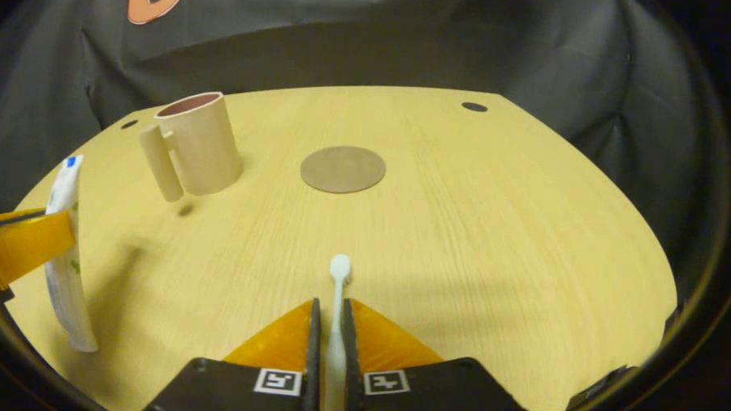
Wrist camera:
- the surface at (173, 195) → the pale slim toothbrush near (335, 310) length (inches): 6.6
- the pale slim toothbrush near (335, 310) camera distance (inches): 5.5
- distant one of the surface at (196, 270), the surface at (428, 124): surface at (428, 124)
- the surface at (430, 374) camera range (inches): 2.6
